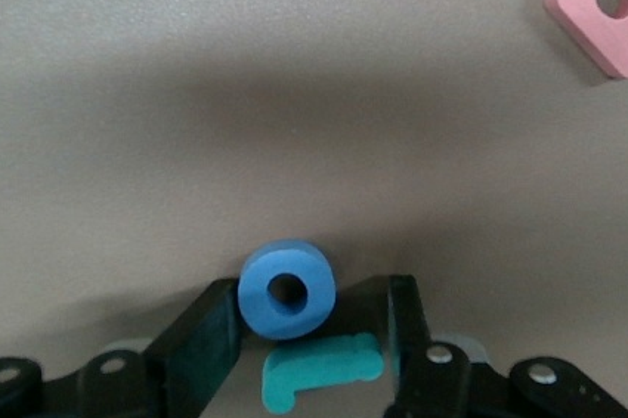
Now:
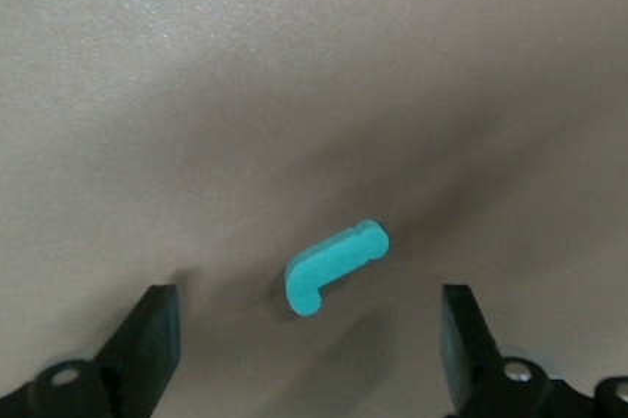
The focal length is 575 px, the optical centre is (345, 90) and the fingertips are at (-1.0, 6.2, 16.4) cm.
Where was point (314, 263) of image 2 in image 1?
[300, 365]
